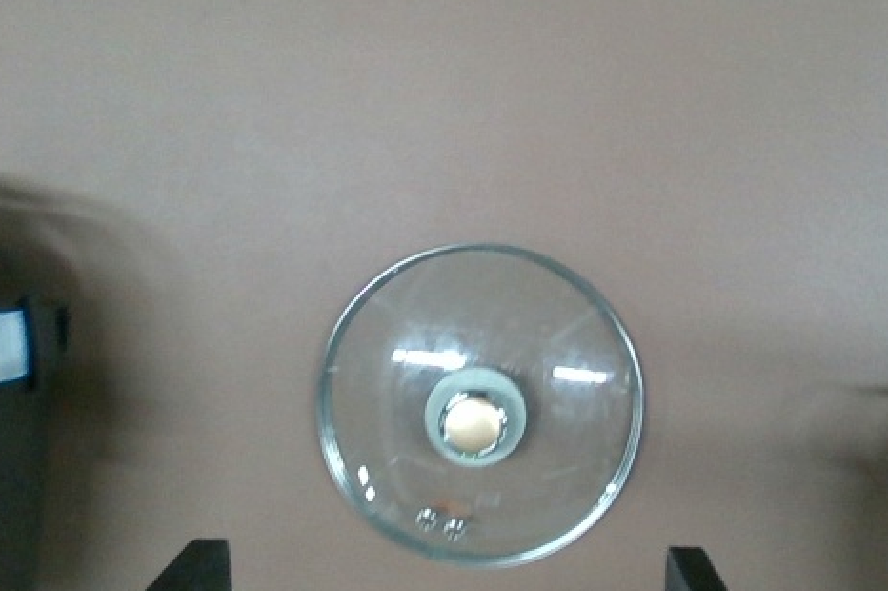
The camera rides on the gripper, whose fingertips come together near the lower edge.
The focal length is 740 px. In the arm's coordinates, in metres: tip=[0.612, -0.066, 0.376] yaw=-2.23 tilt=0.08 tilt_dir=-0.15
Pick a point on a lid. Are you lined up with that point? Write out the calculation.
Lid: pixel (483, 376)
Spot straight below the gripper: (501, 388)
Error right in the image ~ -0.013 m
Error up in the image ~ 0.008 m
Image right, in the arm's axes = (cos(yaw), sin(yaw)) = (cos(-2.23), sin(-2.23)) = (-0.612, -0.790)
Image up, in the arm's axes = (-sin(yaw), cos(yaw)) = (0.790, -0.612)
Move = error right * image right + error up * image up = -0.013 * (-0.612, -0.790) + 0.008 * (0.790, -0.612) = (0.014, 0.005) m
Target = tip + move = (0.612, -0.066) + (0.014, 0.005) = (0.626, -0.061) m
Distance to move = sqrt(0.014**2 + 0.005**2) = 0.015 m
Lined up (within 0.02 m)? 0.015 < 0.02, so yes
